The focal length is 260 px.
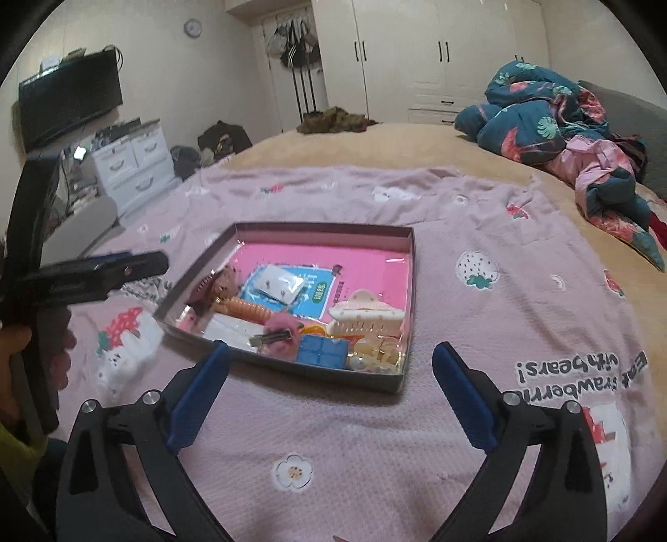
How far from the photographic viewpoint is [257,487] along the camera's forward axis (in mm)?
148

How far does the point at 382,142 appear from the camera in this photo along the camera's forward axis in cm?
96.8

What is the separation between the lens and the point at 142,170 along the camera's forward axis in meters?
1.14

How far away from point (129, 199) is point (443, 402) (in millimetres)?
1646

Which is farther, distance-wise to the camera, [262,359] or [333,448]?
[262,359]

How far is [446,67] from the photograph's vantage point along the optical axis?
63.69 inches

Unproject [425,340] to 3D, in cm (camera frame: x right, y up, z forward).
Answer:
(9.5, -6.7, 24.3)

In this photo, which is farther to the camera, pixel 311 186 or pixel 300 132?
pixel 300 132

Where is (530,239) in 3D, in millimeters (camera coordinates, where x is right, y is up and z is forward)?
(330, 57, 328)

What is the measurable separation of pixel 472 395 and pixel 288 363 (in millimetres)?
167

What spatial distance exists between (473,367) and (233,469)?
9.38 inches

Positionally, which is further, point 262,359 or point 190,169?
point 190,169

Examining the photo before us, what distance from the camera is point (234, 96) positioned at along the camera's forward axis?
2193 millimetres

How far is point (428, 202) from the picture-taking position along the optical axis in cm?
45.4

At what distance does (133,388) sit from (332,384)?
0.24 meters

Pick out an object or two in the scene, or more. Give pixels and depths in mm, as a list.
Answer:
- blue block (323, 352): 213 mm

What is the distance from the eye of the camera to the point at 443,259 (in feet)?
1.06

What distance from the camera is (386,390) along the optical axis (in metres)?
0.21
